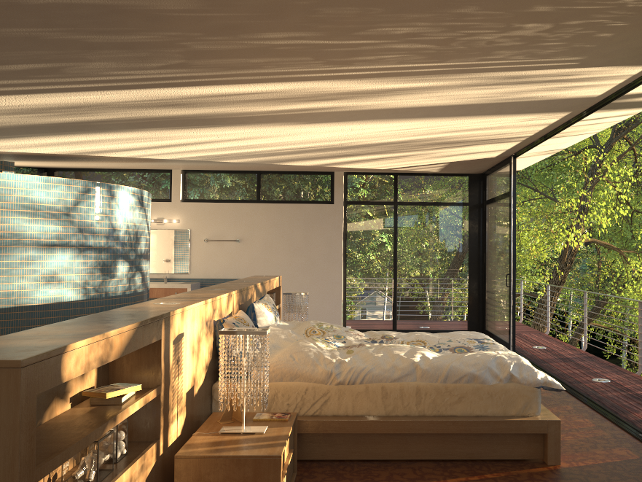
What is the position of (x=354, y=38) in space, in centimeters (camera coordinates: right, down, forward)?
(14, -86, 272)

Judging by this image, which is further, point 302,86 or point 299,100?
point 299,100

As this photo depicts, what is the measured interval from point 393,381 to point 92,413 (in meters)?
1.92

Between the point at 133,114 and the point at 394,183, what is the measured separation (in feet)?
22.0

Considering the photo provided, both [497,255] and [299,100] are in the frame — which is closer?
[299,100]

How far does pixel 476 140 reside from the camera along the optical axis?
6.22m

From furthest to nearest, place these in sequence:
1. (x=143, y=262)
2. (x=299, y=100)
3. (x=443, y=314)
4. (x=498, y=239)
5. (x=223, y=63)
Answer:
(x=443, y=314) > (x=498, y=239) > (x=143, y=262) > (x=299, y=100) > (x=223, y=63)

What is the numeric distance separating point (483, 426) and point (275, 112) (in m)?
2.26

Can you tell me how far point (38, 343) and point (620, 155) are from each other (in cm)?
1339

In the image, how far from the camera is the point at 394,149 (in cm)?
607

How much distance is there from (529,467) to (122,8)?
3204mm

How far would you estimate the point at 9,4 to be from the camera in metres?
2.04

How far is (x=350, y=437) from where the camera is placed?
3.90 m

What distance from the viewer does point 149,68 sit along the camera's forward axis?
9.22 feet

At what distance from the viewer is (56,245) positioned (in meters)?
4.38

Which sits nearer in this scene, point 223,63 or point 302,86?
point 223,63

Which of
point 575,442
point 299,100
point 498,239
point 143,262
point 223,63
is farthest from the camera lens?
point 498,239

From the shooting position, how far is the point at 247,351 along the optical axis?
3310 millimetres

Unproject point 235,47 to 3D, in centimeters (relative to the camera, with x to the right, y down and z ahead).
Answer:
(-35, -79, 267)

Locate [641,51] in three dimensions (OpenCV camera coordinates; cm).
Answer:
(184, -109, 354)

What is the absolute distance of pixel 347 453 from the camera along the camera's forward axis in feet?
12.8

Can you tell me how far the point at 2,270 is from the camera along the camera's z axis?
13.7 ft

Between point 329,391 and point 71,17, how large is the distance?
2536mm
